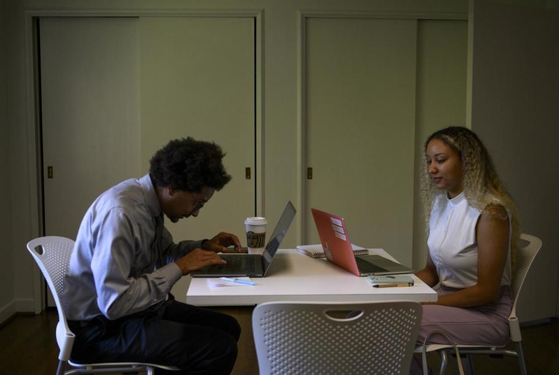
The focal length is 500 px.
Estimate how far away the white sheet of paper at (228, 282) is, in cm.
155.1
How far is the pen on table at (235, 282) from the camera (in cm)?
156.4
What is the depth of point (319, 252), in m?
2.053
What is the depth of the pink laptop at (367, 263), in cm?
173.4
